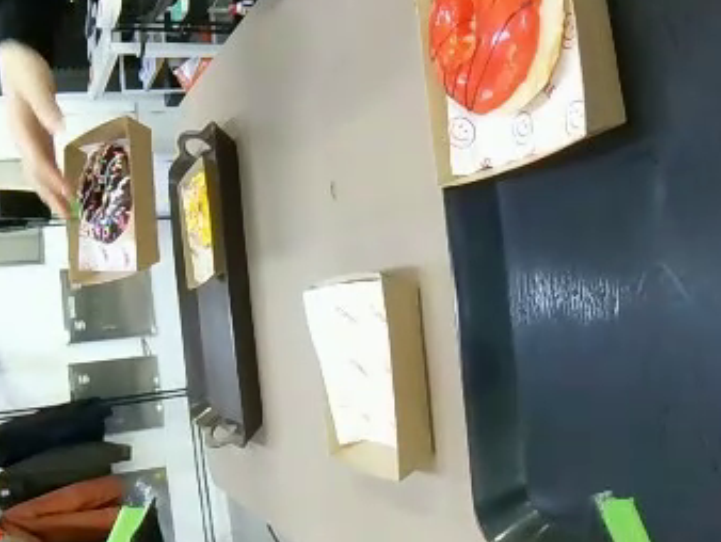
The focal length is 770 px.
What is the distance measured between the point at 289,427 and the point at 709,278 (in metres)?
0.570

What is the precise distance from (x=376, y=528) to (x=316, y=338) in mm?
168

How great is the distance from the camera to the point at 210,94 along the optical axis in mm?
980

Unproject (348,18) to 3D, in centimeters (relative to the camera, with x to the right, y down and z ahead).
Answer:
(-0.9, -20.4, 60.4)

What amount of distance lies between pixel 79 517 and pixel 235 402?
3135 mm

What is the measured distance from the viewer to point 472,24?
0.381 m

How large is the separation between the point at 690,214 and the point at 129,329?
411.1 cm

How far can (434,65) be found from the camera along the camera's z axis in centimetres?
42.9

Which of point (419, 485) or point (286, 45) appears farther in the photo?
point (286, 45)

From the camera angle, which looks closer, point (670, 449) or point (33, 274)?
point (670, 449)

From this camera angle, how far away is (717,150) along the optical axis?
29.2cm

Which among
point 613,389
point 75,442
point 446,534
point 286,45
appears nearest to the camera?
point 613,389

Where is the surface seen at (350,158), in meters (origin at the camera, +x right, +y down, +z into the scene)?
(-0.008, -0.090, 0.617)

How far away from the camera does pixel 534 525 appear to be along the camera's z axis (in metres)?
0.410

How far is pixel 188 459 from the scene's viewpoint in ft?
13.788

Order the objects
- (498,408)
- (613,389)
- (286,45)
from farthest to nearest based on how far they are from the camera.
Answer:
(286,45)
(498,408)
(613,389)

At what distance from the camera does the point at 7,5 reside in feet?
2.103

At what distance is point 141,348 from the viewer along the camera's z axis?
13.671ft

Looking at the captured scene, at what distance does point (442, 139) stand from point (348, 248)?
0.214 meters

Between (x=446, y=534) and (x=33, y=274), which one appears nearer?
(x=446, y=534)

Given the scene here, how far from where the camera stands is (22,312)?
3902 mm

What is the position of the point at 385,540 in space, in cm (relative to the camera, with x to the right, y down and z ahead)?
(2.0, 22.2, 61.1)

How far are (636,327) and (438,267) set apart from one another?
7.25 inches
